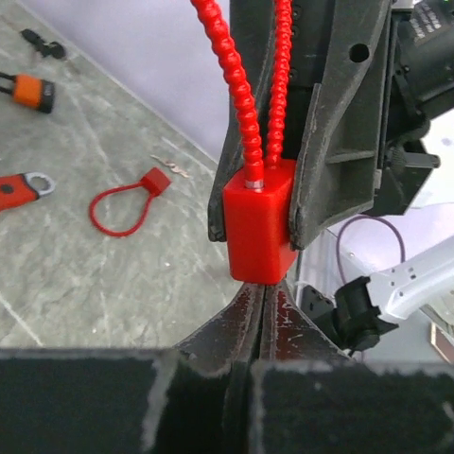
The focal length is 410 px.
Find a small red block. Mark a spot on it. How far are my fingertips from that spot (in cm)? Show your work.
Where the fingertips would meet: at (268, 277), depth ≈ 14.9 cm
Small red block: at (262, 255), depth ≈ 12.1 cm
Forward = object depth - fingertip depth = 12.1 - 14.9 = -2.8 cm
Right of the fingertips ≈ -0.1 cm
Down from the fingertips ≈ -1.0 cm
Straight-line distance = sqrt(forward^2 + right^2 + down^2) = sqrt((-2.8)^2 + (-0.1)^2 + (-1.0)^2) = 3.0 cm
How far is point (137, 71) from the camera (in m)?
0.70
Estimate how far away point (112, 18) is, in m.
0.65
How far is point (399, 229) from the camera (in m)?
0.86
